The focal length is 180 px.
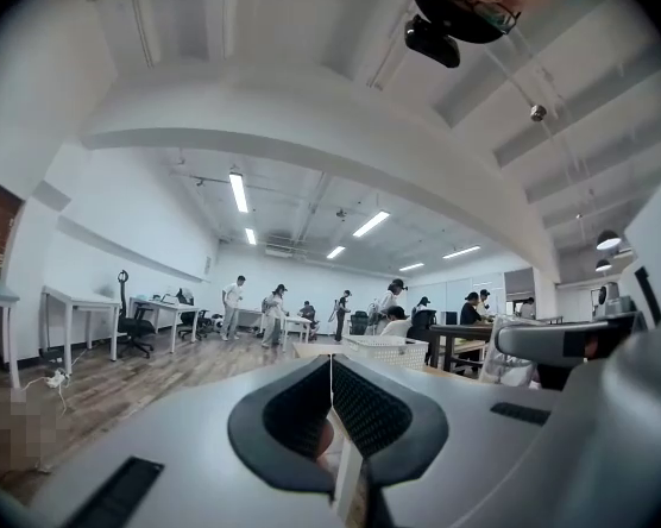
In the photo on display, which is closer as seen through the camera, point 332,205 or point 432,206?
point 432,206

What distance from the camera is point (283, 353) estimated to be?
358.0 cm

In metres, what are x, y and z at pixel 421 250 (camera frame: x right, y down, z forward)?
(3.460, -0.531, 6.413)

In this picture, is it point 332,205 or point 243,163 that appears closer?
point 243,163

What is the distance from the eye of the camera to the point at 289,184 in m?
3.461

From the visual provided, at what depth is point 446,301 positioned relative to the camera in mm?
5304

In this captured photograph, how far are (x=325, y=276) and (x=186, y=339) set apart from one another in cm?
481.5

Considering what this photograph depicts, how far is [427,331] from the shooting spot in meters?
1.470

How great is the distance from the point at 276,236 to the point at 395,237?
4.057 meters

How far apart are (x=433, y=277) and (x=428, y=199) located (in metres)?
5.357

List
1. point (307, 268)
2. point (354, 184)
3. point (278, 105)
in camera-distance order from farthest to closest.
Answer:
1. point (307, 268)
2. point (354, 184)
3. point (278, 105)

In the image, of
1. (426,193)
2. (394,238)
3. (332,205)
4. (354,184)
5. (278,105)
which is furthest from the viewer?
(394,238)

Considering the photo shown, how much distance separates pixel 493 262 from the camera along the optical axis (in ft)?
13.979

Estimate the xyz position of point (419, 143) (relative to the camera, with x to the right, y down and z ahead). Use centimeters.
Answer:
(90.8, -124.5, 154.4)

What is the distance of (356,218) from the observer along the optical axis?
4.888 meters

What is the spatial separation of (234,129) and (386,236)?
535.4cm

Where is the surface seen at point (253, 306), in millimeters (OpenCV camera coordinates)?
(-2658, 1460, 5849)

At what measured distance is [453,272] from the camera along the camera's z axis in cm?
535.0

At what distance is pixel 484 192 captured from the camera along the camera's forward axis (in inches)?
72.48

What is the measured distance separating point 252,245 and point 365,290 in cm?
465.1

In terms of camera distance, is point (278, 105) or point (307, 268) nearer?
point (278, 105)

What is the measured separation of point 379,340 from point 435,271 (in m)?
6.135

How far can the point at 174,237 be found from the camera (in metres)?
3.133
